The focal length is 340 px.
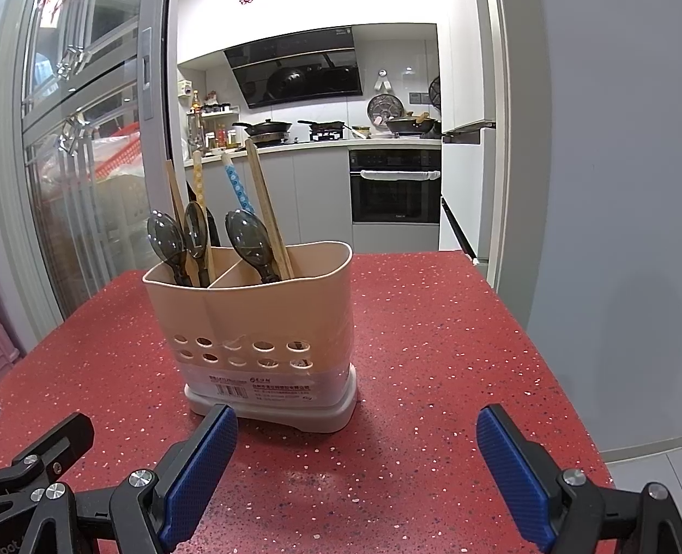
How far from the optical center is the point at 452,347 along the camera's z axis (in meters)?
0.34

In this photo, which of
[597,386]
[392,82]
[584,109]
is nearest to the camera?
[584,109]

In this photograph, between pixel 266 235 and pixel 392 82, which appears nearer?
pixel 266 235

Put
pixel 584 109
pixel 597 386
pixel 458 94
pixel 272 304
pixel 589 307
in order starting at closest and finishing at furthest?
pixel 272 304, pixel 584 109, pixel 589 307, pixel 597 386, pixel 458 94

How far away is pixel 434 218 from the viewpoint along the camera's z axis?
1.99 m

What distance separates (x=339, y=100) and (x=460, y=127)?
5.662ft

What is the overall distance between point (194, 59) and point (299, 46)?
31.86 inches

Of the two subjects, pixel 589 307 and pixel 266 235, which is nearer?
pixel 266 235

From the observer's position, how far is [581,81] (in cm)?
35.3

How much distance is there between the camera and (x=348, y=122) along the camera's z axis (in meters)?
2.32

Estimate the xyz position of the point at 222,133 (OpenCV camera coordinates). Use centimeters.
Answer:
(-94.3, -116.0, 239.2)

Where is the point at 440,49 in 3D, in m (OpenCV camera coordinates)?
(0.392, -0.962, 1.115)

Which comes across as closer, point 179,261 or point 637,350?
point 179,261

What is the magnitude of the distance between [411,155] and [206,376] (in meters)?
1.88

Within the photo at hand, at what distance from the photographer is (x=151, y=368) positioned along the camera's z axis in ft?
1.12

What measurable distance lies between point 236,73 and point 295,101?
1.712 ft

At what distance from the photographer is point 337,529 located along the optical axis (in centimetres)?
16.8

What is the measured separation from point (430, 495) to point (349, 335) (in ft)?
0.43

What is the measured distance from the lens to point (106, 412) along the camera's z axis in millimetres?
269

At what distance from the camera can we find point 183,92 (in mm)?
2096

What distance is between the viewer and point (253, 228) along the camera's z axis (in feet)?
0.88

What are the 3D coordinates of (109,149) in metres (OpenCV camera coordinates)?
(-0.643, -0.379, 0.724)

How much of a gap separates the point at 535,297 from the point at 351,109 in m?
2.20
